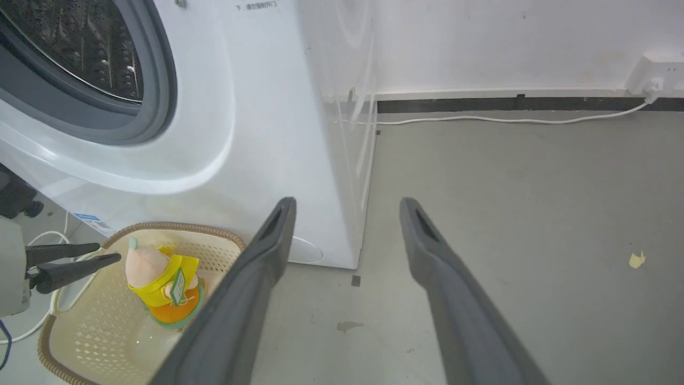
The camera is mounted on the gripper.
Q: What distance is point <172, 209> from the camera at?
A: about 42.4 centimetres
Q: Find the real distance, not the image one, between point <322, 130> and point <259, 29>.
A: about 9.2 centimetres
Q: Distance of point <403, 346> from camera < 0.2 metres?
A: no
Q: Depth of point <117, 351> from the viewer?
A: about 44.7 centimetres
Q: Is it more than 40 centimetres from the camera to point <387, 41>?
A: yes
